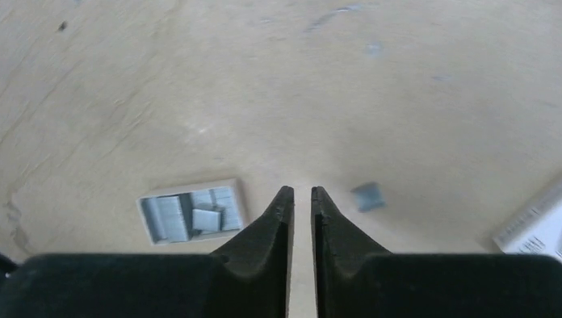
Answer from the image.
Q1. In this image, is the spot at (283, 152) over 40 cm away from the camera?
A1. nope

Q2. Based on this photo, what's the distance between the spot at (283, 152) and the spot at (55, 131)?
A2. 13.1 cm

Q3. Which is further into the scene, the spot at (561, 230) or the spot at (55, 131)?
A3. the spot at (55, 131)

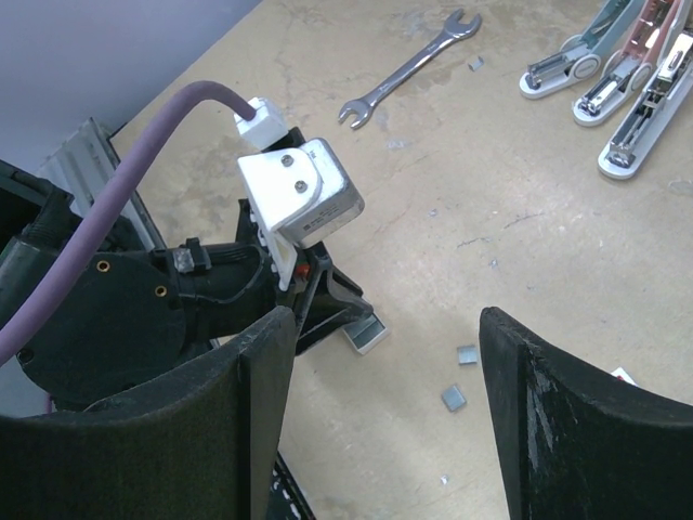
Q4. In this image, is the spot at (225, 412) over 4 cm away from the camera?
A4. yep

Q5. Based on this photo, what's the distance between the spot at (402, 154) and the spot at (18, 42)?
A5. 46.5 cm

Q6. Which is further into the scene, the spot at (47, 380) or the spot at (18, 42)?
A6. the spot at (18, 42)

